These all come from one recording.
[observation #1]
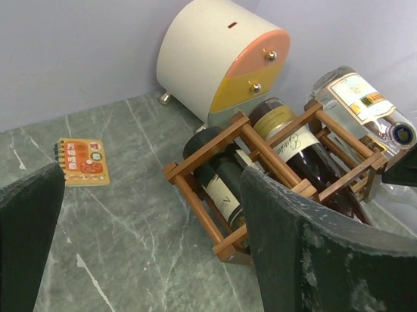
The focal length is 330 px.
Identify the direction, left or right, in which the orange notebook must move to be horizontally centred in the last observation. Right.
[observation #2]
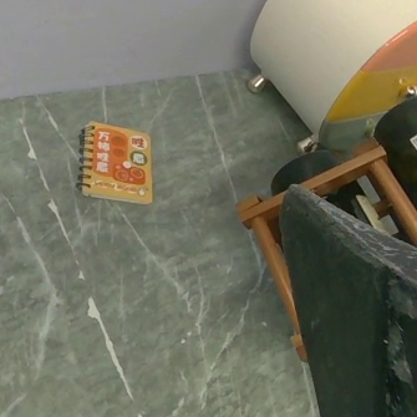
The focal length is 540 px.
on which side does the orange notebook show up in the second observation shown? Left.
